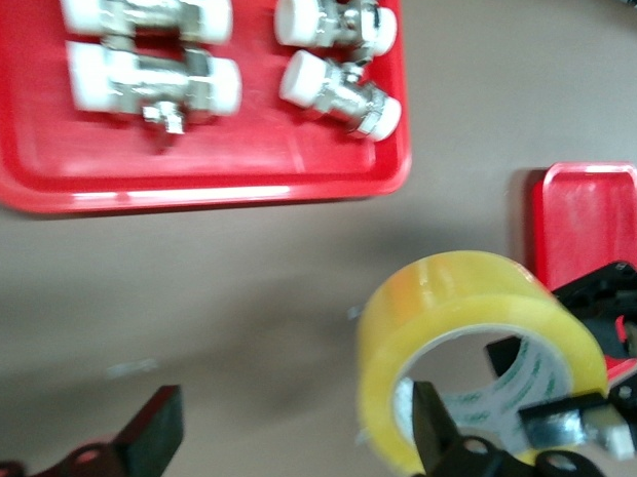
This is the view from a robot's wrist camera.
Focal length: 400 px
Query: From the viewpoint of this shot, is point (435, 452) under 5.2cm away? Answer yes or no.
Result: no
Query: Please tell me whether point (408, 274) or point (39, 317) is farther from the camera.
Result: point (39, 317)
Query: Let me check the distance from point (39, 317) to point (25, 216). [centimeters] Leave out the unit.
Result: 6.9
Query: Which is nearer in depth, point (462, 58) or point (92, 49)?
Result: point (92, 49)
Query: Measured from the camera, is point (269, 374) farther than point (25, 216)? Answer yes or no.
Result: yes
